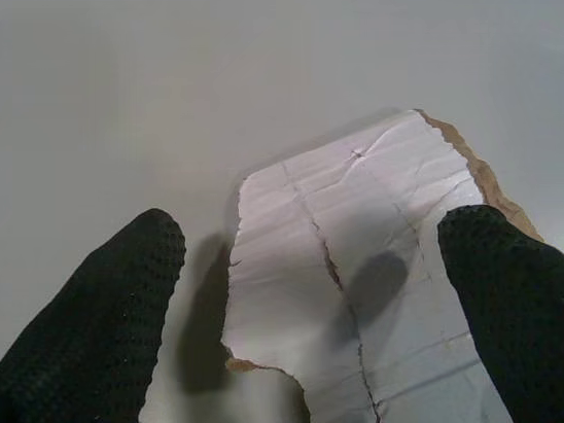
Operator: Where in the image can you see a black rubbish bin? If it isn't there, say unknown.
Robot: unknown
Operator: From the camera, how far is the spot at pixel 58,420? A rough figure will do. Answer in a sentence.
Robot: Relative to the camera, the spot at pixel 58,420 sits at a depth of 6 centimeters.
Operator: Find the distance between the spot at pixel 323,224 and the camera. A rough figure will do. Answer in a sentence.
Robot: The spot at pixel 323,224 is at a depth of 12 centimeters.
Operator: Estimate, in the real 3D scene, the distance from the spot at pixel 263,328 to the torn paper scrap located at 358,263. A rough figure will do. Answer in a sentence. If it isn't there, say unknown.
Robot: The real-world distance between the spot at pixel 263,328 and the torn paper scrap located at 358,263 is approximately 3 centimeters.
